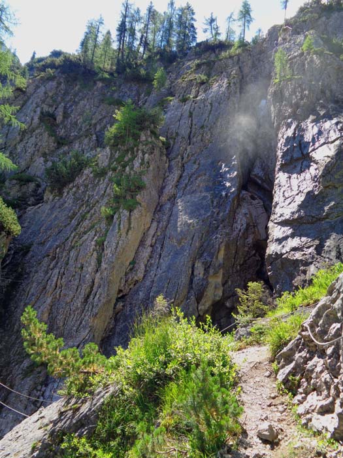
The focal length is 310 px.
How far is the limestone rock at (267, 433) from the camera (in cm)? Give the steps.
Edge pixels: (256, 433), (278, 433)
Actual size: about 24.5 cm
Size in pixels = 278 - 256 = 22 px
Depth = focal length * actual size / size in pixels = 310 * 24.5 / 22 = 345.2 cm
